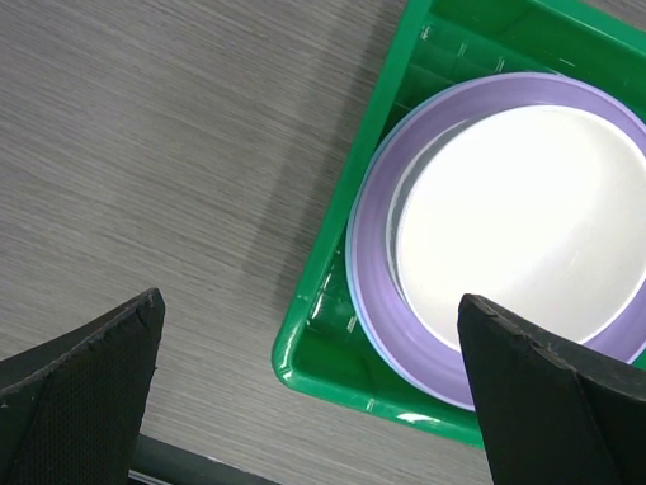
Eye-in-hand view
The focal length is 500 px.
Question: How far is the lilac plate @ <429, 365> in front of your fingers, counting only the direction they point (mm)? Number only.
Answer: 39

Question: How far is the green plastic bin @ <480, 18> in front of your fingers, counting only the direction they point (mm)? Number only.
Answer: 207

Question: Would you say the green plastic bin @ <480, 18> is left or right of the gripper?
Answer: right

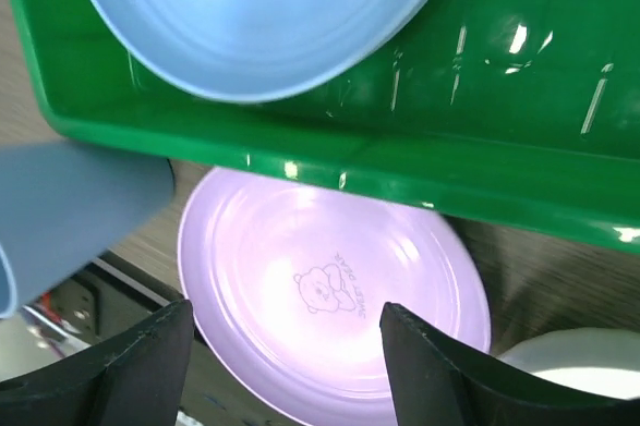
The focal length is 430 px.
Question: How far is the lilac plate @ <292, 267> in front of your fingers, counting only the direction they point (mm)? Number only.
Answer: 90

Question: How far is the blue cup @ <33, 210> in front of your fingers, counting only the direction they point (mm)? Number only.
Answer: 67

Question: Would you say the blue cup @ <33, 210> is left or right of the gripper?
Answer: left

